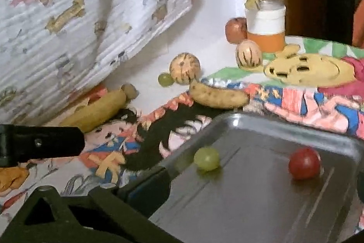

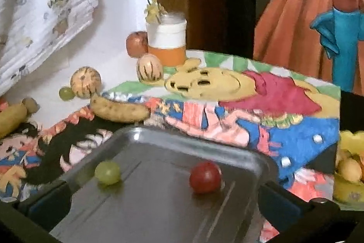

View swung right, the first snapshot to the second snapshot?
Yes.

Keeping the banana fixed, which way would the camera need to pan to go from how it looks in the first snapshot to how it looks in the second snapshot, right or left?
Right.

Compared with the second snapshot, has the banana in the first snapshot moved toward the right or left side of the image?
Right.

